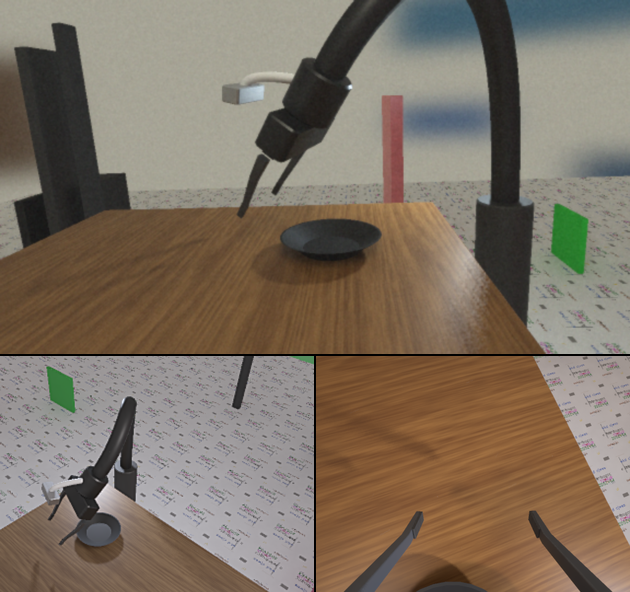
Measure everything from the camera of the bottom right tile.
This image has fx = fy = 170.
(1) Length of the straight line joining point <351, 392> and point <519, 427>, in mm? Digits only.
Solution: 223
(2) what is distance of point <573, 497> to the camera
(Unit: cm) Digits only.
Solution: 21.5
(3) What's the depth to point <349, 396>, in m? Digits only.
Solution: 0.222
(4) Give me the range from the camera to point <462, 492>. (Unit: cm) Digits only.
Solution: 20.6
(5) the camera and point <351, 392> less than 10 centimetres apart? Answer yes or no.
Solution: no
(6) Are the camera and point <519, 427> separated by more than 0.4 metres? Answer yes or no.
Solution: no
